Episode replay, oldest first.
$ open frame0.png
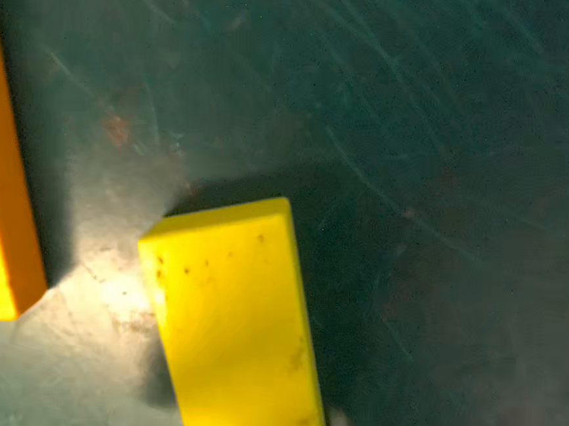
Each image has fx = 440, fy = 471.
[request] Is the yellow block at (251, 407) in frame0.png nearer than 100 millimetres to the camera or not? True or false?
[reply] True
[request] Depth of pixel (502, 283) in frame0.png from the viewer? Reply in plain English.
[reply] The camera sees pixel (502, 283) in frame0.png at a depth of 95 millimetres.
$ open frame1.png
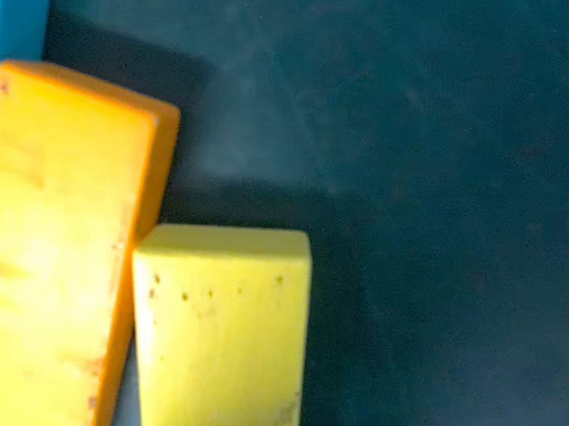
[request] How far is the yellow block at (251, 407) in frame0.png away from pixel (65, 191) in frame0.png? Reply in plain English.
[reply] The straight-line distance between the yellow block at (251, 407) in frame0.png and pixel (65, 191) in frame0.png is 59 millimetres.
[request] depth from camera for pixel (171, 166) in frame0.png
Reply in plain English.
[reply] Along the camera's viewing axis, pixel (171, 166) in frame0.png is 90 millimetres out.
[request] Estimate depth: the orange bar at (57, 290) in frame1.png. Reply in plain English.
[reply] In camera coordinates, the orange bar at (57, 290) in frame1.png has a depth of 73 millimetres.
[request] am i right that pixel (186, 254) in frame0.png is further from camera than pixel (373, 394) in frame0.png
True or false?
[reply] False
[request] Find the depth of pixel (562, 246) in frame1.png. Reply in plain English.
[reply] Pixel (562, 246) in frame1.png has a depth from the camera of 81 millimetres.
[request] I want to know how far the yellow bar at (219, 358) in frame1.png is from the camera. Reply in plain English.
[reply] Seen from the camera, the yellow bar at (219, 358) in frame1.png lies at a depth of 71 millimetres.
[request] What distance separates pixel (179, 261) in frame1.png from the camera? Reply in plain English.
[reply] Relative to the camera, pixel (179, 261) in frame1.png sits at a depth of 67 millimetres.
